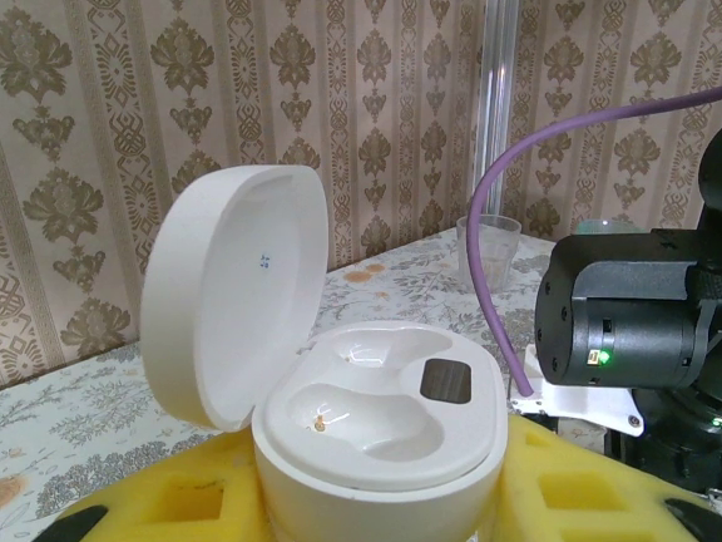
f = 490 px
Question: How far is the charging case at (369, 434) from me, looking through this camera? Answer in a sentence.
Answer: It's about 0.073 metres away.

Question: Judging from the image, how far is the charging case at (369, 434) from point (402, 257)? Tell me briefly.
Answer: roughly 0.705 metres

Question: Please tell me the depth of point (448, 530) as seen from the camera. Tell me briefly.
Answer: Depth: 0.064 metres.

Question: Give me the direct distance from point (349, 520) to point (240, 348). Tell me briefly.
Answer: Just about 0.036 metres.

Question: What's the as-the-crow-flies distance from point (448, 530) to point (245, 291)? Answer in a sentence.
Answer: My estimate is 0.049 metres.

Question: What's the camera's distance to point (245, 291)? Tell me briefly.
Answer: Depth: 0.086 metres.

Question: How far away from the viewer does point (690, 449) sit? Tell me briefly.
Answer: Depth: 0.267 metres.

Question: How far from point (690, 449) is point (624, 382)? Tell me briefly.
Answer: About 0.097 metres apart.

